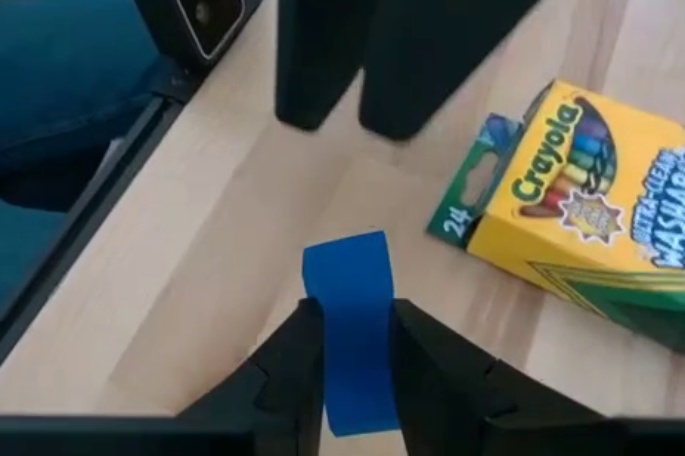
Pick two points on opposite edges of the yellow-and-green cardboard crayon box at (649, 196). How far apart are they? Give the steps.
Actual size ≈ 7.7 cm
Edge pixels: (595, 311), (684, 126)
Size in pixels = √((684 - 595)² + (311 - 126)²) = 205 px
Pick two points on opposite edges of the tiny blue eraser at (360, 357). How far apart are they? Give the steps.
Actual size ≈ 4.6 cm
Edge pixels: (341, 239), (373, 431)
Size in pixels = √((373 - 341)² + (431 - 239)²) = 195 px
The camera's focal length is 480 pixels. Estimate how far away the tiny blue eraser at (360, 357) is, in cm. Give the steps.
Depth = focal length × actual size / size in pixels = 480 × 4.6 / 195 = 11.3 cm
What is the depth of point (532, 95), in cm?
22.1
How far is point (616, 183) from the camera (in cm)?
16.8
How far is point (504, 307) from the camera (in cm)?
17.9
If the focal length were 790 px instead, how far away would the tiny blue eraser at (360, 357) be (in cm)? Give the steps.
Depth = focal length × actual size / size in pixels = 790 × 4.6 / 195 = 18.6 cm
